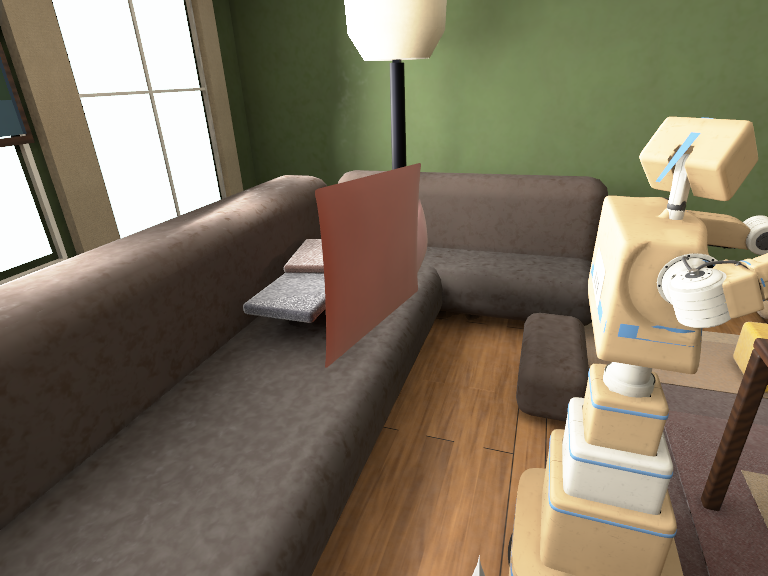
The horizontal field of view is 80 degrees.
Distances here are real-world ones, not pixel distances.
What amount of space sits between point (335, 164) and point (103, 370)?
3011 mm

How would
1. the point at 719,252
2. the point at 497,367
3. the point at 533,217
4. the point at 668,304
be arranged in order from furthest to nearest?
the point at 719,252
the point at 533,217
the point at 497,367
the point at 668,304

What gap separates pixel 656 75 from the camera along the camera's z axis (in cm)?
321.5

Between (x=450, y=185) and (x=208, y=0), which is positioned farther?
(x=208, y=0)

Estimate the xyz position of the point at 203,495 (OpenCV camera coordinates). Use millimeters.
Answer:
(-580, 666, 1480)

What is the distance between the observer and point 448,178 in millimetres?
3341

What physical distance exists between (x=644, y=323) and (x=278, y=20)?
13.093 feet

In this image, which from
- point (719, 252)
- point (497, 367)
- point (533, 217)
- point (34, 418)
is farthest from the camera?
point (719, 252)

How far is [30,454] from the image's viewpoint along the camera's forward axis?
57.21 inches

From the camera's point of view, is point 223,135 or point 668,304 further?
point 223,135

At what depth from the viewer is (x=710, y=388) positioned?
2.49m

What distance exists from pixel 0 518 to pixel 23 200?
1824mm

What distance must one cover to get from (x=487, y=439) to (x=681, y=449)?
86.2cm

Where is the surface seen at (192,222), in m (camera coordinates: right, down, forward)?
(-0.945, -0.323, 2.274)

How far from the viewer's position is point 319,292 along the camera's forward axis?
7.646ft

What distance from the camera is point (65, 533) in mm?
1372

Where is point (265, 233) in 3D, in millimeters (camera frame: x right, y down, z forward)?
(-662, -305, 2576)

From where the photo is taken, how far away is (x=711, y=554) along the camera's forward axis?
1.64 metres

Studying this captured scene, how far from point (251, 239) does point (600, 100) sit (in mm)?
2715

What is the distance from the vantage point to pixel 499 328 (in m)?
3.20

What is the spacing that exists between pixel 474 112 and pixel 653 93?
1258 millimetres

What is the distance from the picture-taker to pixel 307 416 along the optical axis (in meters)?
1.81

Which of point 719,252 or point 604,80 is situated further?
point 719,252
